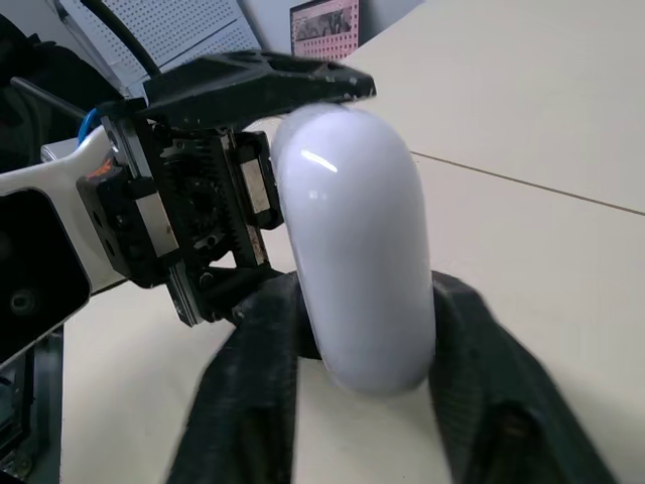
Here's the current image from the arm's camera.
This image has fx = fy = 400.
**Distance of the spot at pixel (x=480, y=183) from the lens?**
31.0cm

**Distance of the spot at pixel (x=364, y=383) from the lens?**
6.9cm

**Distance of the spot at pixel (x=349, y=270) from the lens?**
6.3cm

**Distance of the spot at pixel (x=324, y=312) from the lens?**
6.8cm

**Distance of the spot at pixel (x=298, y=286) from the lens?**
7.6cm

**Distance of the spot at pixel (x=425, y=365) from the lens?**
7.1cm

